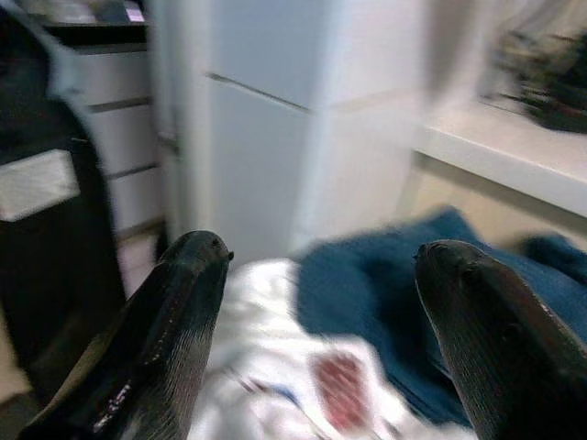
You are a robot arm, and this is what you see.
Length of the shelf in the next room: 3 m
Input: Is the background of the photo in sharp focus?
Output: No, the background is blurry.
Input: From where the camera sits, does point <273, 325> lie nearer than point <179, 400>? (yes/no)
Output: No
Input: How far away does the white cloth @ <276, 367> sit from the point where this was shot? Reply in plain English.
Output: Looking through the camera, the white cloth @ <276, 367> is about 0.192 m away.
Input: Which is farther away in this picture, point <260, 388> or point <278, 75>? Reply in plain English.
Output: Between point <260, 388> and point <278, 75>, the one lying at greater depth is point <278, 75>.
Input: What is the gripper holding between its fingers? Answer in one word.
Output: Nothing
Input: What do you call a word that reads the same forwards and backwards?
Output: A palindrome
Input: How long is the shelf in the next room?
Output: 3 m
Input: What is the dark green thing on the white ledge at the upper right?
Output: Probably a plant
